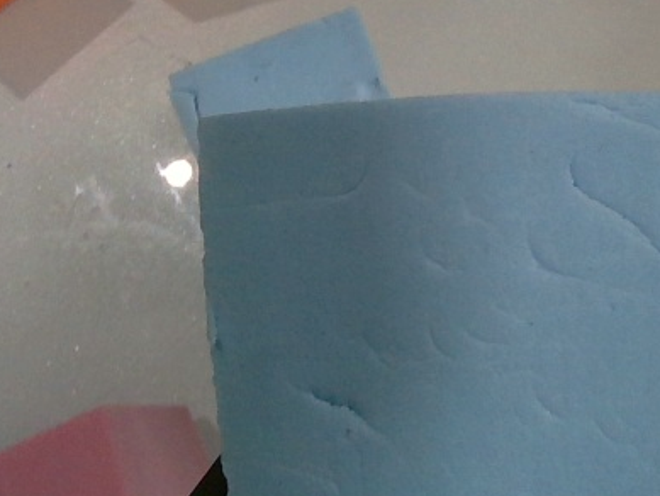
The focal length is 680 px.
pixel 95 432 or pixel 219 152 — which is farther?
pixel 95 432

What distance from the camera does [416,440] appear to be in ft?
0.210

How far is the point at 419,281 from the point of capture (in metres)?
0.065

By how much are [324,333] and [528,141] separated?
0.089 ft

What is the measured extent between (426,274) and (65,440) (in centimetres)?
13.9

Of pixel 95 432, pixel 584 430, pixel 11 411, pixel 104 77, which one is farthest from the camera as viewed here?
pixel 104 77

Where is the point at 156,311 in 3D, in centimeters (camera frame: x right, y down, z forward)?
(-6.1, 2.2, 25.0)

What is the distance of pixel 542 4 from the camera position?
259 millimetres

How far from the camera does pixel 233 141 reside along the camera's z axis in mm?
69

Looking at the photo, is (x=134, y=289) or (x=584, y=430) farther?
(x=134, y=289)

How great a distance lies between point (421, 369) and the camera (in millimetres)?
64

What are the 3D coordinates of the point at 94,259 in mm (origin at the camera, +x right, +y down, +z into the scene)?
(-86, 4, 259)

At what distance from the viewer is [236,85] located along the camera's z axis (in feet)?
0.642

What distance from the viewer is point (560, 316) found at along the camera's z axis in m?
0.063

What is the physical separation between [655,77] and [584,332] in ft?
0.723

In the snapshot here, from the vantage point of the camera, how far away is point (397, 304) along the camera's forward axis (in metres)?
0.065

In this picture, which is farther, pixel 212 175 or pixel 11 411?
pixel 11 411

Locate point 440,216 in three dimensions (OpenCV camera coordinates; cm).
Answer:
(1.1, -0.3, 6.4)

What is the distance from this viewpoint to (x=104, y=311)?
25.3 centimetres

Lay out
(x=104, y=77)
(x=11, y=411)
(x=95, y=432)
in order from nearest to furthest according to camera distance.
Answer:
(x=95, y=432) < (x=11, y=411) < (x=104, y=77)

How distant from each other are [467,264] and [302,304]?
1.6cm

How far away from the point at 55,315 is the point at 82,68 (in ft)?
0.328
